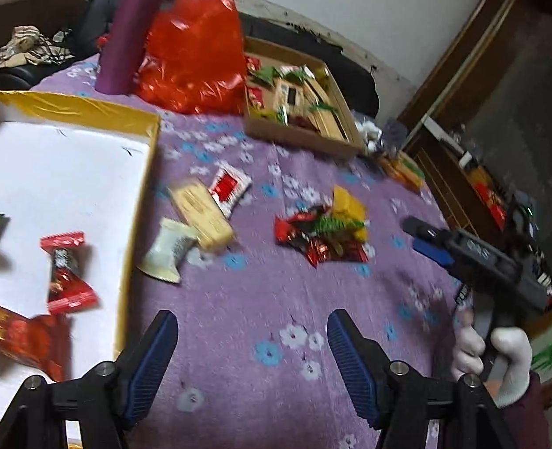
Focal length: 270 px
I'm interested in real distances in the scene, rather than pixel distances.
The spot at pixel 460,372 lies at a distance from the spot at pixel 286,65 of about 63 cm.
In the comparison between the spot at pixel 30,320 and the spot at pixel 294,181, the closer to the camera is the spot at pixel 30,320.
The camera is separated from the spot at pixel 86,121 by 24 cm.
